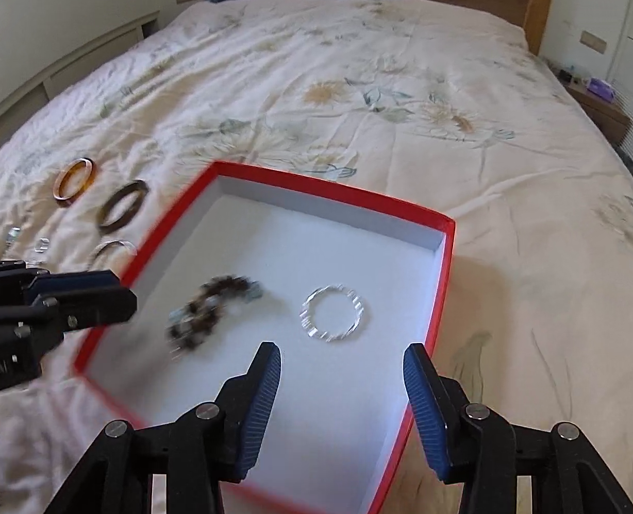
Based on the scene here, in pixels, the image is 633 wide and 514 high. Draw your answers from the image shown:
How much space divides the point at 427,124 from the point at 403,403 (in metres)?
0.330

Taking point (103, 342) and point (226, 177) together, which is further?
point (226, 177)

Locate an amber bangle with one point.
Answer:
[74, 178]

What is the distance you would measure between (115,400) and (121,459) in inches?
6.41

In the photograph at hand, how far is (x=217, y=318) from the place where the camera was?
0.212 m

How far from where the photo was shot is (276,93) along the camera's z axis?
43.4cm

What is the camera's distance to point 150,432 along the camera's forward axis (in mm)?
66

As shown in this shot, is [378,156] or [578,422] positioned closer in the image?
[578,422]

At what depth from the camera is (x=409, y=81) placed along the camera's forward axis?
46.6cm

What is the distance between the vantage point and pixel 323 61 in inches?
20.97

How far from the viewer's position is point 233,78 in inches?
19.29

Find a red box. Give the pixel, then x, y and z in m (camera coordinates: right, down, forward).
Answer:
(443, 289), at (0.075, 0.019, 0.178)

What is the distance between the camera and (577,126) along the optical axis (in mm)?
409

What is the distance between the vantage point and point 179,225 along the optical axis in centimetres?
24.0

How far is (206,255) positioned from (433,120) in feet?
1.062

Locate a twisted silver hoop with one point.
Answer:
(334, 313)

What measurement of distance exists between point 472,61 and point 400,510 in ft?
2.844

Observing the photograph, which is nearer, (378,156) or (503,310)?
(503,310)

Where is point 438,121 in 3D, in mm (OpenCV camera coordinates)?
(156, -180, 368)

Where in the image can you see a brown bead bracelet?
[211,312]

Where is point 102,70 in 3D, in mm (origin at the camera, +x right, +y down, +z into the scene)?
(-788, -678, 809)

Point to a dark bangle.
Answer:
(123, 207)

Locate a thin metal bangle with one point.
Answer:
[114, 248]
